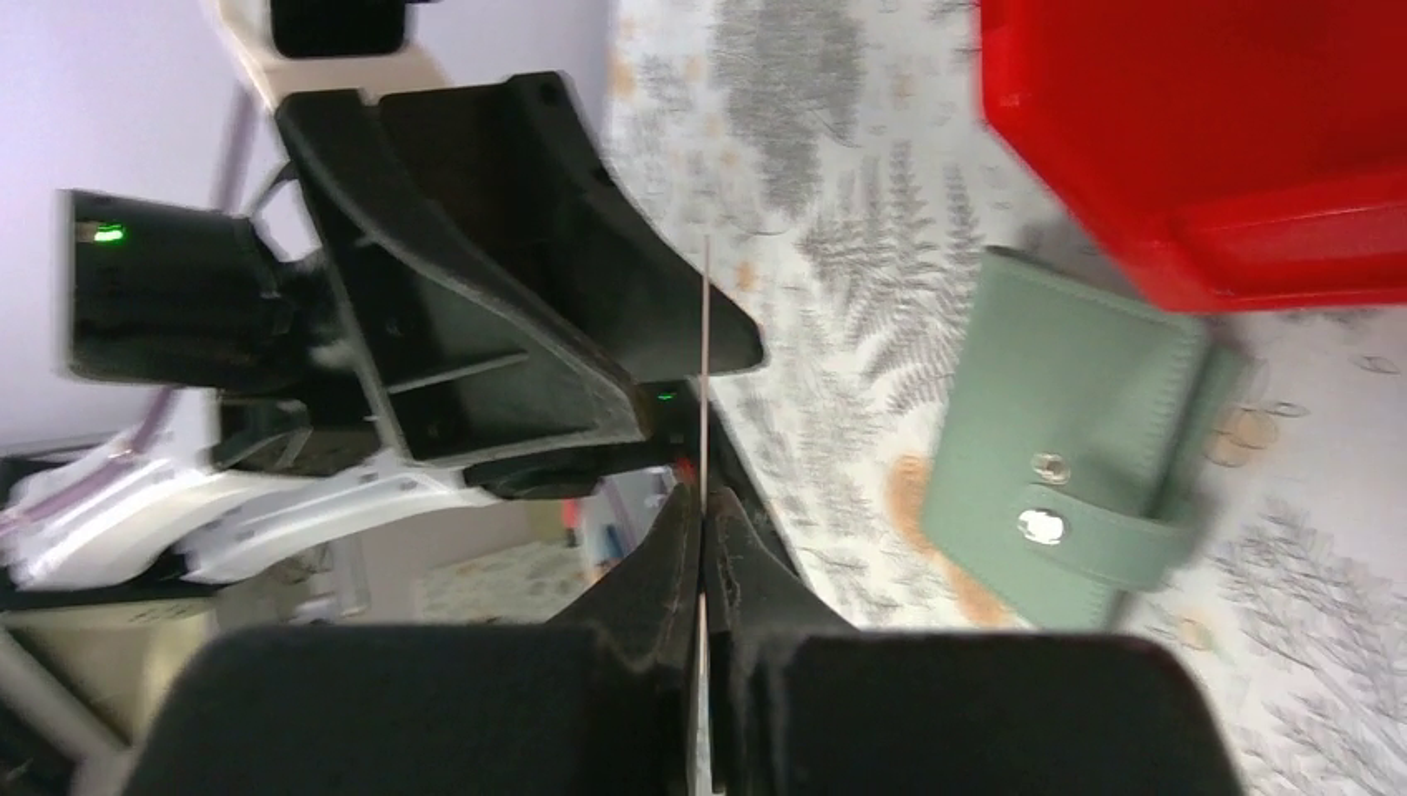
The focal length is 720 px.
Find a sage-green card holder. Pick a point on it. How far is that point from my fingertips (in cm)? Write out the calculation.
Where the fingertips would meet: at (706, 494), depth ≈ 14.9 cm
Sage-green card holder: at (1097, 377), depth ≈ 18.5 cm
Forward = object depth - fingertip depth = 18.5 - 14.9 = 3.6 cm
Right of the fingertips ≈ 10.1 cm
Down from the fingertips ≈ -2.6 cm
Straight-line distance = sqrt(forward^2 + right^2 + down^2) = sqrt(3.6^2 + 10.1^2 + (-2.6)^2) = 11.0 cm
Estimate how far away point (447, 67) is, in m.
0.585
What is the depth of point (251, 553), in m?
0.447
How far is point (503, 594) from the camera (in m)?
2.398
